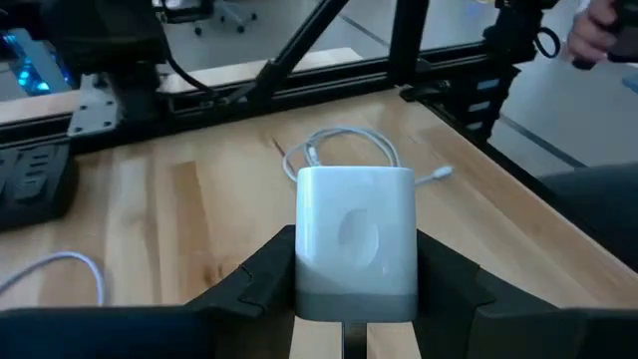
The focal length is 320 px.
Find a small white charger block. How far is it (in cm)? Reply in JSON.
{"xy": [355, 242], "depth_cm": 8.0}
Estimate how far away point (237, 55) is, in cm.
263.2
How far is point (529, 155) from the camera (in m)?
1.630
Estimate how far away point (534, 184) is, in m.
0.337
